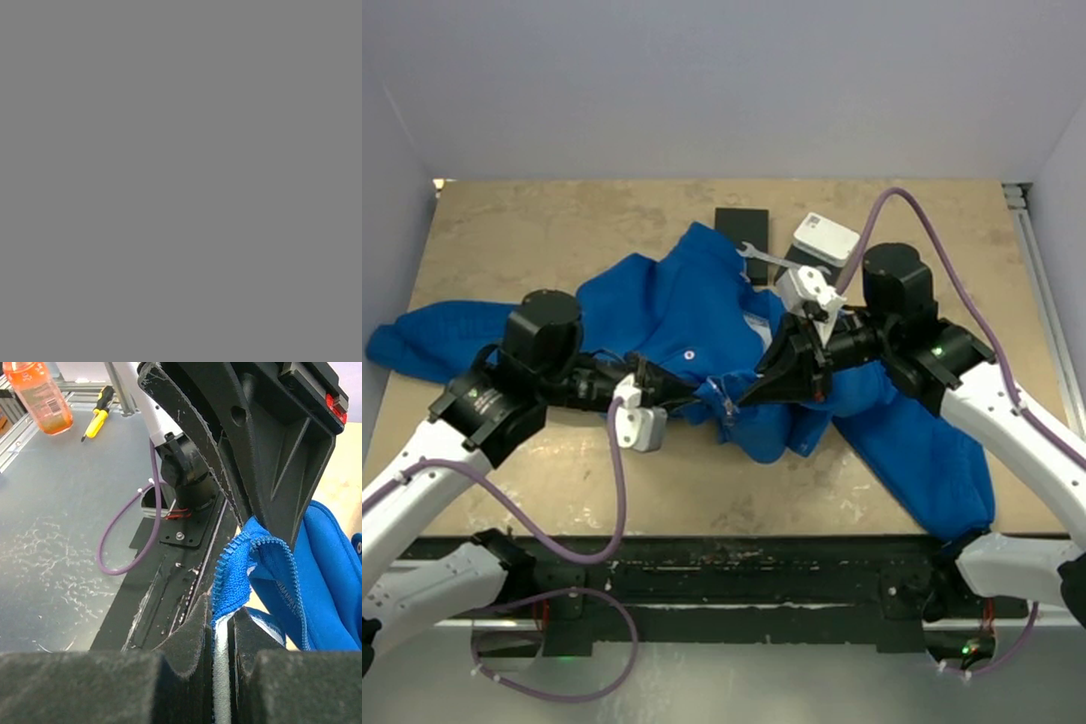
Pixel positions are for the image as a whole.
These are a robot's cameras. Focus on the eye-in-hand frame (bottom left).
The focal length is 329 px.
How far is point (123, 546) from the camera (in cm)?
56.0
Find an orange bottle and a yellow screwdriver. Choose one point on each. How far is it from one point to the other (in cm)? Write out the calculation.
Orange bottle: at (38, 387), depth ≈ 70.7 cm
Yellow screwdriver: at (94, 421), depth ≈ 78.4 cm
Gap across the image ≈ 10.5 cm
Depth gap = 78.4 − 70.7 = 7.7 cm
Total distance = √(gap across the image² + depth gap²) = √(10.5² + 7.7²) = 13.0 cm
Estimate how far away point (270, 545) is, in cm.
16.9
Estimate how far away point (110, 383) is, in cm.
89.3
